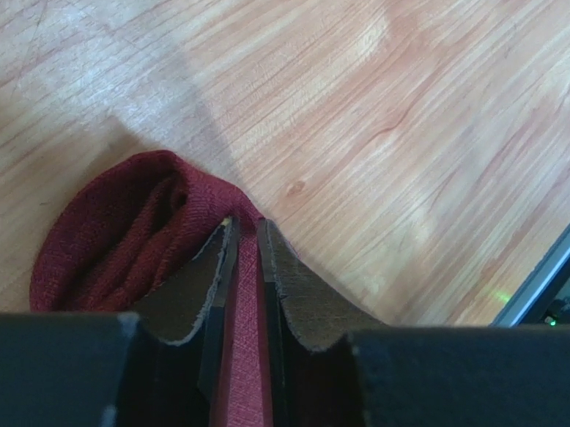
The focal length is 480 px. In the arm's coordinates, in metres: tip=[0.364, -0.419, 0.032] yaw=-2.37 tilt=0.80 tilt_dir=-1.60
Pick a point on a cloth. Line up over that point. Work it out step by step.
Cloth: pixel (116, 231)
Spot straight below the gripper: (213, 207)
Gap right in the picture: about -0.036 m
Gap up in the picture: about 0.003 m
Picture right, in the arm's axes = (cos(yaw), sin(yaw)) = (cos(-2.37), sin(-2.37)) = (-0.717, -0.697)
Picture up, in the arm's axes = (-sin(yaw), cos(yaw)) = (0.697, -0.717)
Move = gap right * picture right + gap up * picture up = -0.036 * (-0.717, -0.697) + 0.003 * (0.697, -0.717) = (0.028, 0.023) m
Target = tip + move = (0.364, -0.419) + (0.028, 0.023) = (0.392, -0.396) m
Distance to move = sqrt(0.028^2 + 0.023^2) = 0.036 m
Lined up already (within 0.02 m)? 0.036 >= 0.02, so no
